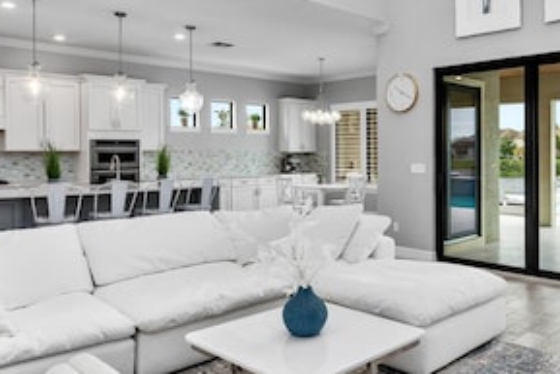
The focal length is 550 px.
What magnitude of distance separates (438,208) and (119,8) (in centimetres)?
404

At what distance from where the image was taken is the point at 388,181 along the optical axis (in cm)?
643

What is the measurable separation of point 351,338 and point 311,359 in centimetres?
31

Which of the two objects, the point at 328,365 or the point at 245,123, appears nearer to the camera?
the point at 328,365

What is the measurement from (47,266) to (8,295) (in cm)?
27

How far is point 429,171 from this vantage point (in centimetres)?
595

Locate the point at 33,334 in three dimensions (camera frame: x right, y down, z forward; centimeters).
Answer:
(-115, 69, 290)

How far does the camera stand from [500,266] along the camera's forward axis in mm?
5517

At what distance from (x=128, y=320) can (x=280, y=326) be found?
0.88m

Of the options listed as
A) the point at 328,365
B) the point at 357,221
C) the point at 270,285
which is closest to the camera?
the point at 328,365

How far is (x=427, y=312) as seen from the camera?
9.99 feet

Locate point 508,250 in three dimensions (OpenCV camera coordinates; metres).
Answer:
(2.39, 0.65, 5.49)

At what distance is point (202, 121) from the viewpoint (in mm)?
9834

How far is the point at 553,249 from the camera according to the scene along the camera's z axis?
17.1ft

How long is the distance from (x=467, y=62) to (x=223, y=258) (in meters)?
3.23

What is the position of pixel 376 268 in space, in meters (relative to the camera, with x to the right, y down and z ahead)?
(0.71, 0.56, 3.89)

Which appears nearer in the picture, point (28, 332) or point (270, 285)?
point (28, 332)

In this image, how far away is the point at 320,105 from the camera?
11.1 meters

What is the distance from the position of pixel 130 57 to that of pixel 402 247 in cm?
520

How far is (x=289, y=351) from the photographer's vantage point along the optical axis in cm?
250

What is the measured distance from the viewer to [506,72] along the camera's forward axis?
17.4 ft

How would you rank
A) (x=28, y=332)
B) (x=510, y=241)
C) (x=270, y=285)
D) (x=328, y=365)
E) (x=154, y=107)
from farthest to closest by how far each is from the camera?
1. (x=154, y=107)
2. (x=510, y=241)
3. (x=270, y=285)
4. (x=28, y=332)
5. (x=328, y=365)

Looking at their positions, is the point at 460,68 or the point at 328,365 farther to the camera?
the point at 460,68
